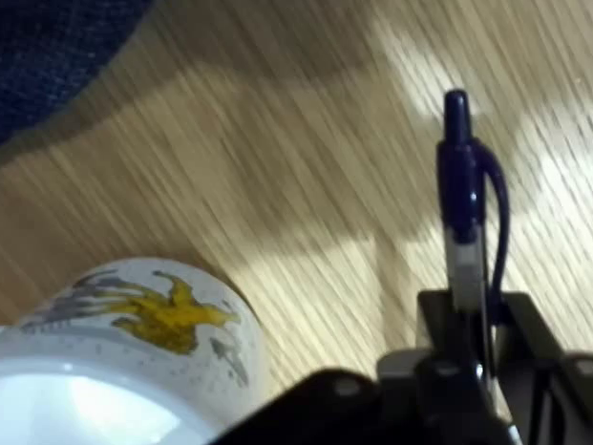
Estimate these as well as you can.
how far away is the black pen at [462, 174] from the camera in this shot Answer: The black pen at [462, 174] sits about 0.151m away.
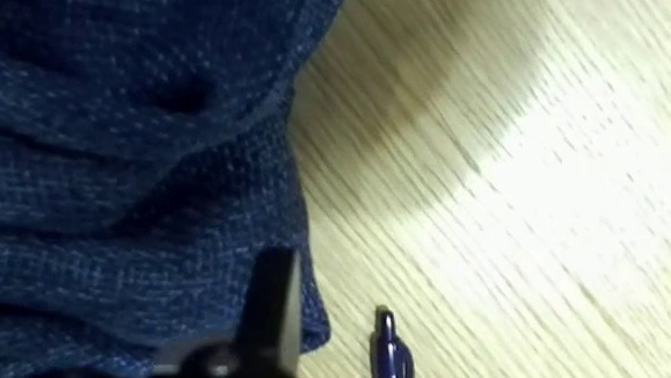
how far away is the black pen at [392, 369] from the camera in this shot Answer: The black pen at [392, 369] sits about 0.324m away.
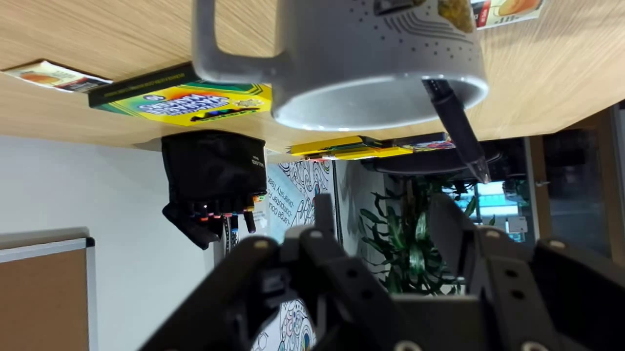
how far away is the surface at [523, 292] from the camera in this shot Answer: The surface at [523, 292] sits about 0.089m away.
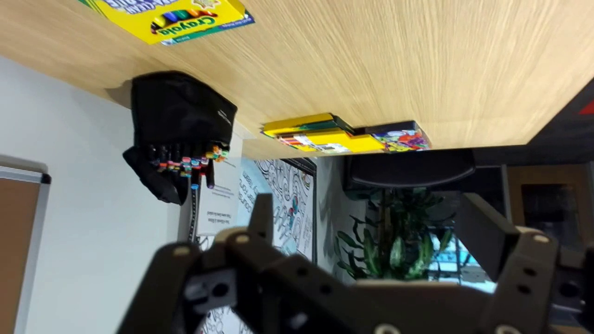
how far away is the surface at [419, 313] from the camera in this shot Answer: The surface at [419, 313] sits about 0.085m away.
